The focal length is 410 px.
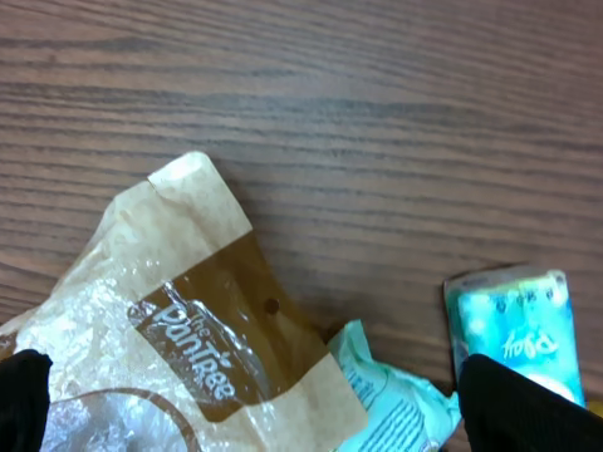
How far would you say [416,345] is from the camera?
22.4cm

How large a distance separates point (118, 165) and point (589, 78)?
0.800 feet

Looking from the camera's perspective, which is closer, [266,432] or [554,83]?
[266,432]

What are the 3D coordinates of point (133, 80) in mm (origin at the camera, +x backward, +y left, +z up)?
(-195, 83, 72)

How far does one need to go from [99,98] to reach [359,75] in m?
0.130

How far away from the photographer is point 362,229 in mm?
214

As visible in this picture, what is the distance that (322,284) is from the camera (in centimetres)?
21.5

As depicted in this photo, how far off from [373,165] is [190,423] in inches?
5.95

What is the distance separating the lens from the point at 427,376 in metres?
0.226

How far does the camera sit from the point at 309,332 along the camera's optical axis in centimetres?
18.6

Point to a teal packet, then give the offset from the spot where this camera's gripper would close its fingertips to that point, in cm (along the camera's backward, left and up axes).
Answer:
(513, 333), offset (-10.5, -10.7, -1.6)

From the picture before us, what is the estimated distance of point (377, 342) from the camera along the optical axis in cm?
22.1

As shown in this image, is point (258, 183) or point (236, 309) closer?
point (236, 309)

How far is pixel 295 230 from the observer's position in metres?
0.211

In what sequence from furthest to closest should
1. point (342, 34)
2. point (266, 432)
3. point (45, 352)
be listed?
1. point (342, 34)
2. point (266, 432)
3. point (45, 352)

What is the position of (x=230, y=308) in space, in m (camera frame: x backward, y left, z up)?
(-0.170, 0.030, -0.035)

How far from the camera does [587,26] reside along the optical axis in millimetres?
218

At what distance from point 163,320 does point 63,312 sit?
0.132 ft
